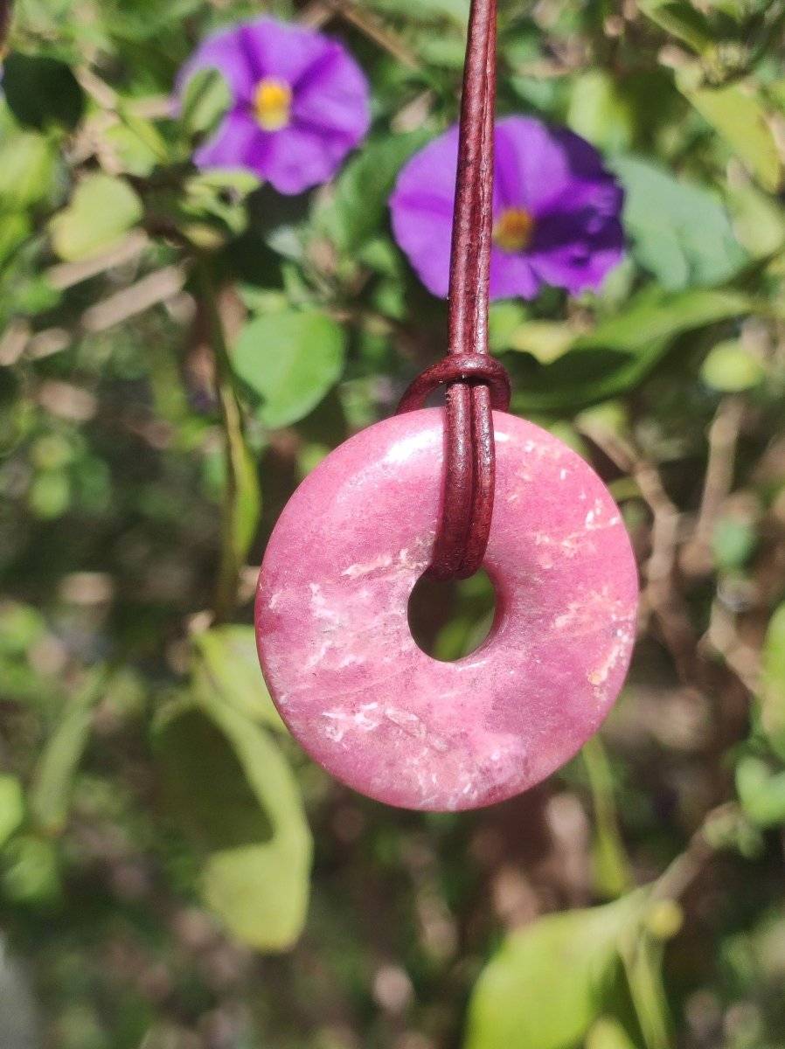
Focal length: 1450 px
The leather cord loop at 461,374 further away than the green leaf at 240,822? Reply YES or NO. NO
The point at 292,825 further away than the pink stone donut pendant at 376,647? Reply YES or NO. YES
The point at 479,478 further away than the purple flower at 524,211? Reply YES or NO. NO
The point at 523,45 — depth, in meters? 0.21 m
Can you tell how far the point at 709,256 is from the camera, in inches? 8 in
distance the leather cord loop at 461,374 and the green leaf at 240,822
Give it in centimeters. 9 cm
